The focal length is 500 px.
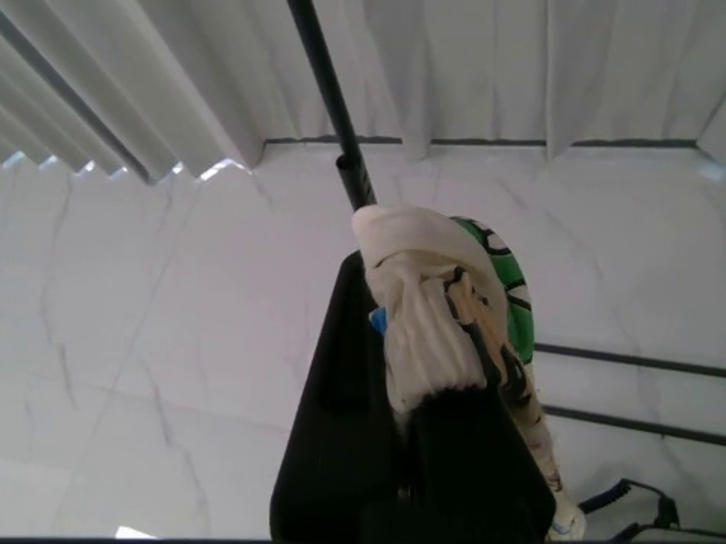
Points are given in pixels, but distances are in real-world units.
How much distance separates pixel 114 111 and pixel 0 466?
1.076 meters

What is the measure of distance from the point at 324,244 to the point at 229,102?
518mm

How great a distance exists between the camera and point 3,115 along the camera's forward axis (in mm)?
1625

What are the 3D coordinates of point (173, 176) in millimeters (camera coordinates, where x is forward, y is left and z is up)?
(1701, 668, 338)

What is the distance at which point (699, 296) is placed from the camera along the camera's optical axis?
1165mm

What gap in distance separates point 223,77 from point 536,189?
3.107ft

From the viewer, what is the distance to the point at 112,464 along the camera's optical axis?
49.43 inches

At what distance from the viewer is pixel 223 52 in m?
1.366

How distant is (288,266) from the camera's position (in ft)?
4.706

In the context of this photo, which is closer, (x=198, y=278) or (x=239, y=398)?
(x=239, y=398)

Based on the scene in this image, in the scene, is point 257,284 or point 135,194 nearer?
point 257,284

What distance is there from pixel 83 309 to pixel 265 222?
0.641 meters

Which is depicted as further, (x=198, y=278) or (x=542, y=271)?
(x=198, y=278)

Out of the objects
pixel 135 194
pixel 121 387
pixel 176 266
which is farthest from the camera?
pixel 135 194

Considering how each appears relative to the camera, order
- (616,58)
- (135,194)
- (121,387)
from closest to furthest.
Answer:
(616,58)
(121,387)
(135,194)

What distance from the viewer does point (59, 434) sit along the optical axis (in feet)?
4.352

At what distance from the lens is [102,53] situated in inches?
48.91

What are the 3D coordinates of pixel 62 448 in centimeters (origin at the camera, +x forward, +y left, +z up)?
(130.8, 82.9, -48.7)

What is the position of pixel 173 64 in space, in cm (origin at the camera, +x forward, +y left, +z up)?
(126.0, 49.6, 54.4)

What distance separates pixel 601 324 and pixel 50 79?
1.602m

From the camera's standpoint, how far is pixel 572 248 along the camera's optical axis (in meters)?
1.283

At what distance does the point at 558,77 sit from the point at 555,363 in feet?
2.259

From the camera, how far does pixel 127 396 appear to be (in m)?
1.340
